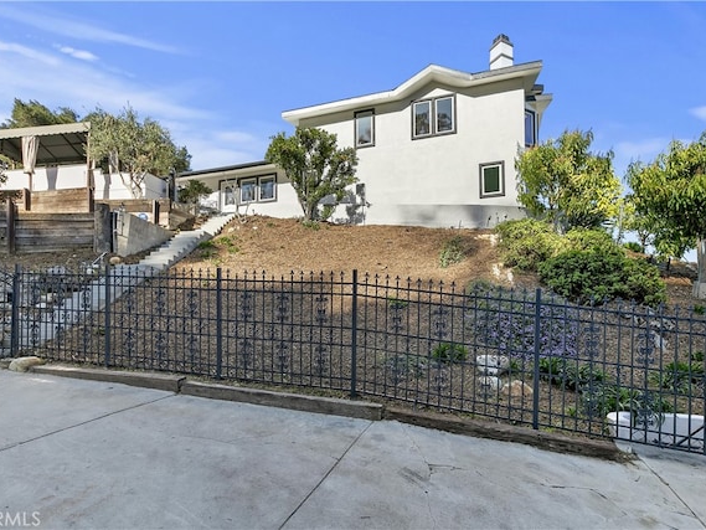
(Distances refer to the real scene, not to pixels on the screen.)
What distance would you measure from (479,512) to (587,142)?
13.2 meters

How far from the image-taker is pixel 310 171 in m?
16.9

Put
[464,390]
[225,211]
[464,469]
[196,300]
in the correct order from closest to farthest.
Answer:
[464,469] < [464,390] < [196,300] < [225,211]

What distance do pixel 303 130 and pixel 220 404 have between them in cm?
1358

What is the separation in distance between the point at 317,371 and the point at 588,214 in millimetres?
10530

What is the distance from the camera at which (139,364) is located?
6.04 m

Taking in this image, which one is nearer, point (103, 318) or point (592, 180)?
point (103, 318)

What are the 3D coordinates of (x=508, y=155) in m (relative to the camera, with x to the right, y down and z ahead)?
(6.03, -4.25, 16.18)

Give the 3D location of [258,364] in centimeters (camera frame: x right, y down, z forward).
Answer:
(-139, 146, 611)

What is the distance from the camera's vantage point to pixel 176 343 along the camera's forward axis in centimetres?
633

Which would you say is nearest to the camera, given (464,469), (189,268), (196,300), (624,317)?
(464,469)

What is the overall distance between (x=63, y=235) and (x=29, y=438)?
10334 millimetres

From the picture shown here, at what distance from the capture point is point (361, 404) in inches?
182

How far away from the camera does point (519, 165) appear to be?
1460cm

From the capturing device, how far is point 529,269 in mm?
10248

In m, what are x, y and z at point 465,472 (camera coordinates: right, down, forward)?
(0.93, 1.70, 3.41)

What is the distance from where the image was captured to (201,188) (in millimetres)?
24129

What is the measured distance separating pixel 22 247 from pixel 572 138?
16.5m

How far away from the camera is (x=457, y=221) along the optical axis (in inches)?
618

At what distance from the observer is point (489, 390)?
5.20 metres

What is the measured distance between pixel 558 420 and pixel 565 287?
15.3ft

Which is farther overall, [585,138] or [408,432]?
[585,138]

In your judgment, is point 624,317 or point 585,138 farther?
point 585,138
